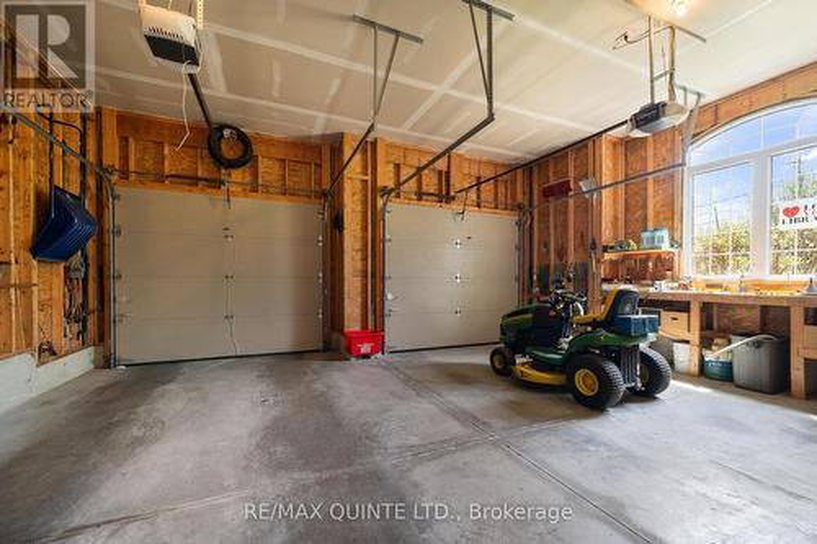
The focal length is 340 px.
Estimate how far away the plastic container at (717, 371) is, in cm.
384.3
